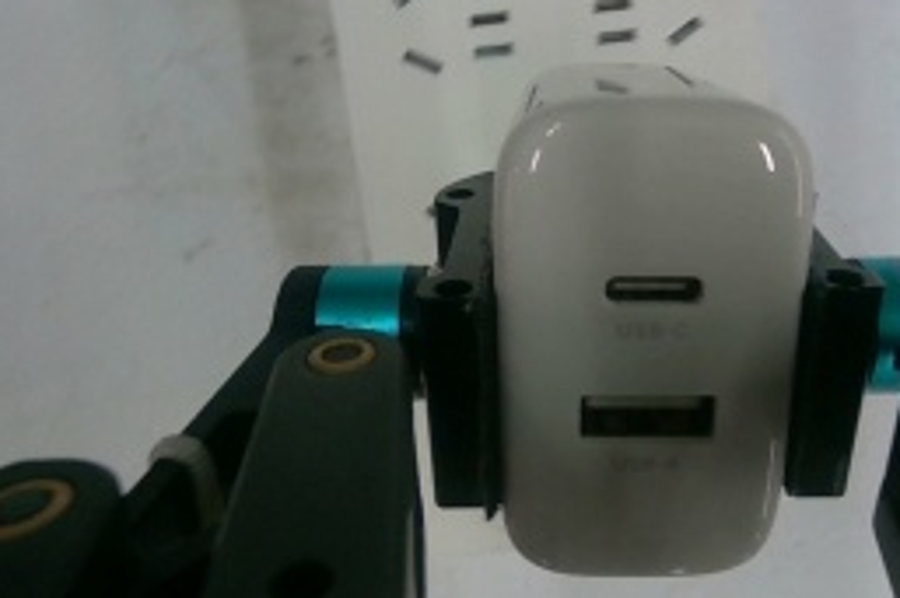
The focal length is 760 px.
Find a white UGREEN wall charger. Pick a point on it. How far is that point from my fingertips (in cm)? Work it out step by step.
Where the fingertips would meet: pixel (616, 319), depth ~ 11.2 cm
White UGREEN wall charger: pixel (653, 180), depth ~ 7.4 cm
Ahead = object depth - fingertip depth = 7.4 - 11.2 = -3.8 cm
Right of the fingertips ~ 0.1 cm
Down from the fingertips ~ -1.6 cm
Distance = sqrt(ahead**2 + right**2 + down**2) = sqrt((-3.8)**2 + 0.1**2 + (-1.6)**2) = 4.1 cm
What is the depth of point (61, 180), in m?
0.18
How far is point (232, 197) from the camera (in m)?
0.18
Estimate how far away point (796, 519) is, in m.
0.20
